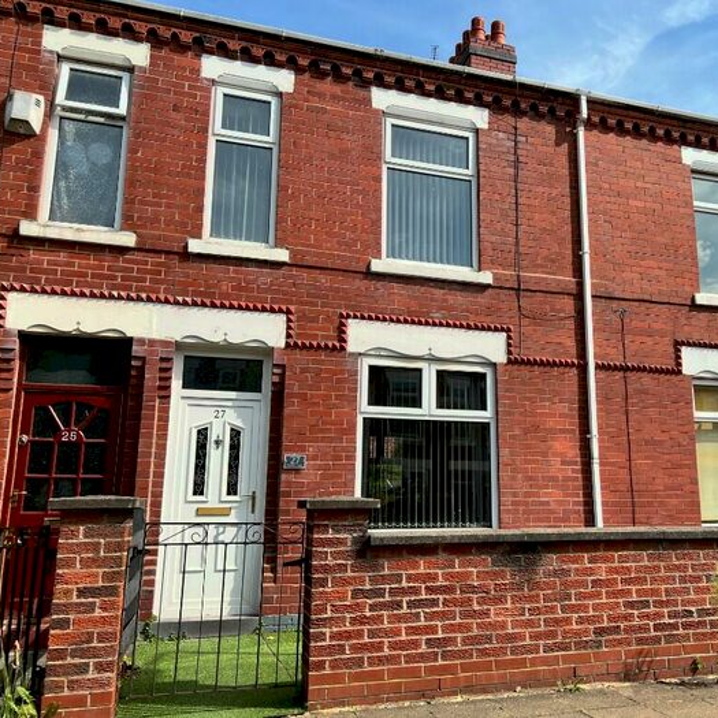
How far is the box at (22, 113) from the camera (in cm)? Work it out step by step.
Opposite edges: (24, 91), (24, 135)
Physical size: about 40.0 cm
Size in pixels = 135 - 91 = 44 px
Focal length: about 720 px
Distance = focal length * physical size / size in pixels = 720 * 40.0 / 44 = 654.5 cm
